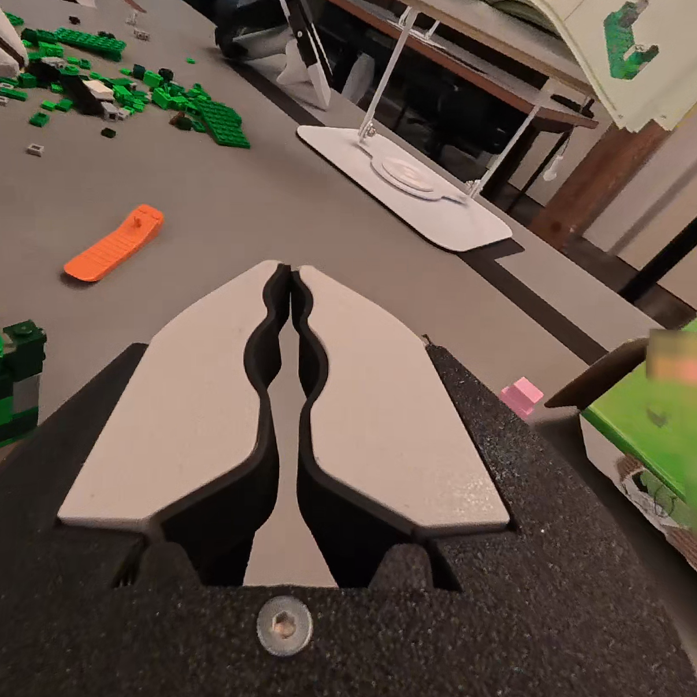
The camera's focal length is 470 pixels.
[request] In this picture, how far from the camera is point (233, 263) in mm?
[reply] 271 mm
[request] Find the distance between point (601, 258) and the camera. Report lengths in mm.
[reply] 3373 mm
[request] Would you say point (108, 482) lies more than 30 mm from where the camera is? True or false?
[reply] true
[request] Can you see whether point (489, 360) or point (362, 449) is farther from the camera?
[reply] point (489, 360)
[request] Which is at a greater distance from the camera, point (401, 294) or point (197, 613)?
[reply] point (401, 294)
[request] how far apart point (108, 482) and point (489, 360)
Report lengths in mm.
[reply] 286 mm
